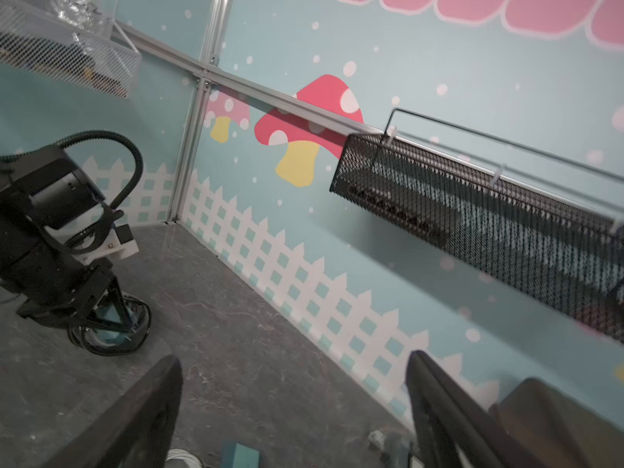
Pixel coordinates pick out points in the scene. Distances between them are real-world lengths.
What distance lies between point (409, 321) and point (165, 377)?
52.7 centimetres

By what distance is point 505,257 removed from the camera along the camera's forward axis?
31.0 cm

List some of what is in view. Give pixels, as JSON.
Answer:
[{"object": "pouch", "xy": [112, 332]}]

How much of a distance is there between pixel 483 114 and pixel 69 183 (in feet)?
1.910

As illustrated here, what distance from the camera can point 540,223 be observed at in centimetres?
28.5

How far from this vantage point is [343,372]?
557 mm

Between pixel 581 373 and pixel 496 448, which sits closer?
pixel 496 448

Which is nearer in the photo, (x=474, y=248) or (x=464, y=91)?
(x=474, y=248)

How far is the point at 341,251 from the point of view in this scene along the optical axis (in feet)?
1.926

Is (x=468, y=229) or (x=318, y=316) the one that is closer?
(x=468, y=229)

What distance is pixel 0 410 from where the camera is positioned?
0.273 meters

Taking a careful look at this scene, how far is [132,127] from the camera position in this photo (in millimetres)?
616

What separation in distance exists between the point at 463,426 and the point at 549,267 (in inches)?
12.22

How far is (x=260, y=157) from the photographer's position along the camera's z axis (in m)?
0.663

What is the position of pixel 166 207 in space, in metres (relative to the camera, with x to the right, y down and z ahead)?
(-0.470, -0.081, 0.801)

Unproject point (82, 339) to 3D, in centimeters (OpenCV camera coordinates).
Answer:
(-32.6, 13.9, 34.8)

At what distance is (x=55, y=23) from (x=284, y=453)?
66.7cm

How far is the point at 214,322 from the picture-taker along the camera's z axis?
0.517 metres
